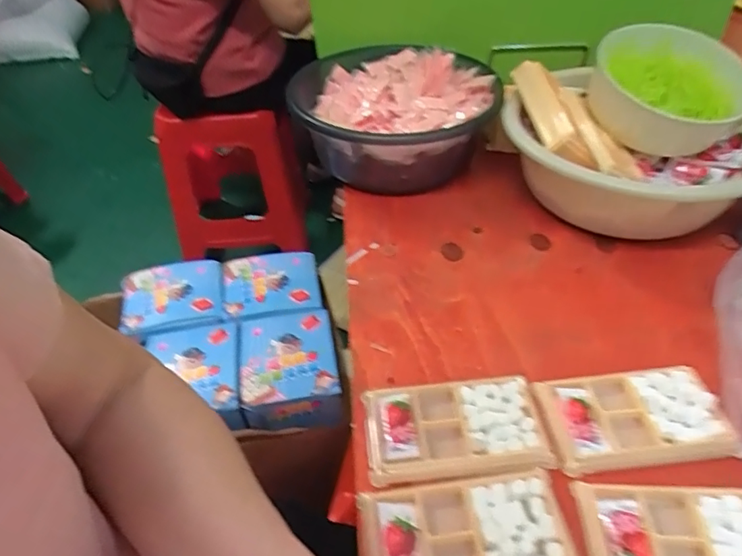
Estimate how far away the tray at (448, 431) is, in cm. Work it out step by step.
Edge pixels: (367, 443), (542, 423)
Actual size ≈ 13.8 cm
Size in pixels = √((542 − 367)² + (443 − 423)²) = 176 px
Focal length ≈ 520 px
Depth = focal length × actual size / size in pixels = 520 × 13.8 / 176 = 40.8 cm
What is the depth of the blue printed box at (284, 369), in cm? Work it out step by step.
Edge pixels: (290, 313), (290, 429)
Actual size ≈ 18.4 cm
Size in pixels = 429 − 313 = 116 px
Depth = focal length × actual size / size in pixels = 520 × 18.4 / 116 = 82.5 cm
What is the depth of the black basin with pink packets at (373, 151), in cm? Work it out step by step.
Edge pixels: (285, 99), (503, 99)
Actual size ≈ 28.8 cm
Size in pixels = 503 − 285 = 218 px
Depth = focal length × actual size / size in pixels = 520 × 28.8 / 218 = 68.7 cm
